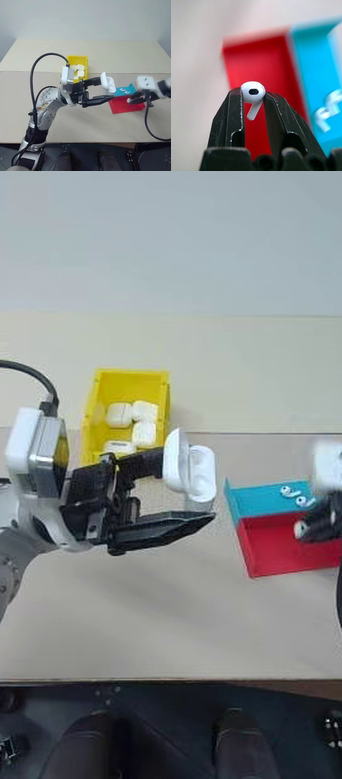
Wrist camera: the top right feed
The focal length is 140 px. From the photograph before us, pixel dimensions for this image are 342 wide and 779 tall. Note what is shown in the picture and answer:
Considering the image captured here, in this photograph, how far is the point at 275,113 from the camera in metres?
0.07

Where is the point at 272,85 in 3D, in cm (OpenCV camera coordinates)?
(1.9, 0.0, 17.3)

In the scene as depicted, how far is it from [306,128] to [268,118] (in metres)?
0.03

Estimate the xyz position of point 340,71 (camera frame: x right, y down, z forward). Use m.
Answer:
(0.112, -0.019, 0.195)

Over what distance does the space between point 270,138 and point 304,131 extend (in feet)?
0.08

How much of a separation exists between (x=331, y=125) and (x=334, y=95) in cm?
3.9

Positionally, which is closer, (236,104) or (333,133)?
(236,104)

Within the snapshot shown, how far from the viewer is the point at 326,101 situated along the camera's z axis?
0.616 ft

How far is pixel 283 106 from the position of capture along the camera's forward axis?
2.97 inches

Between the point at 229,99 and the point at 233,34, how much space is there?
0.396ft

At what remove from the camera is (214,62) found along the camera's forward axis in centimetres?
16.6

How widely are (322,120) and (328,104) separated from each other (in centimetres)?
2.2

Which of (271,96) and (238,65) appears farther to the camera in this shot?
(238,65)

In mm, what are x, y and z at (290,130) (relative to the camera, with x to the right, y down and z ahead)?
(15, 20, 63)

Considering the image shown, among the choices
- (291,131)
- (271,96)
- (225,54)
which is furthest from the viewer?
(225,54)

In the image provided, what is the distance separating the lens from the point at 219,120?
6.4 cm

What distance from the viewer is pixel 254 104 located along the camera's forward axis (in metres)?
0.11

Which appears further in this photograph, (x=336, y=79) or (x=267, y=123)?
(x=336, y=79)

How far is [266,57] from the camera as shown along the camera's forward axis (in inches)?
6.83

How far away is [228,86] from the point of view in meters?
0.17

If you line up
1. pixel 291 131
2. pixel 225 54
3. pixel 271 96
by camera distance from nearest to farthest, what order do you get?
pixel 291 131 → pixel 271 96 → pixel 225 54

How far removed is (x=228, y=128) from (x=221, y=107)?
17 millimetres

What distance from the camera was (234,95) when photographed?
83 millimetres
